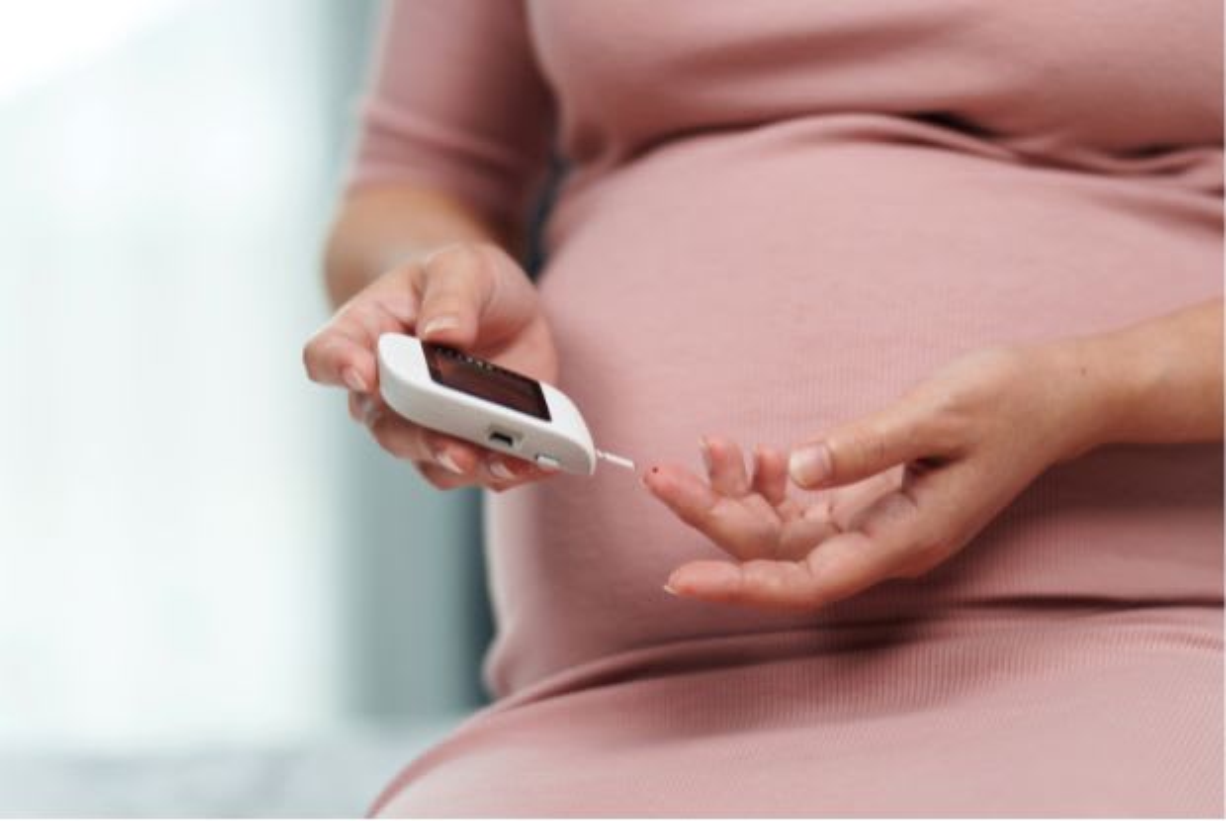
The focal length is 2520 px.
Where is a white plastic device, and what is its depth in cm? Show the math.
Location: (485, 404)
Endpoints: (378, 359), (633, 467)
Apparent span = sqrt((633 - 378)^2 + (467 - 359)^2) = 277 px
Physical span: about 10.5 cm
Distance = focal length * physical span / apparent span = 2520 * 10.5 / 277 = 95.5 cm
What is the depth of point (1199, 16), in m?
1.057
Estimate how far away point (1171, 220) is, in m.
1.075
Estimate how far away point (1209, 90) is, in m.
1.070
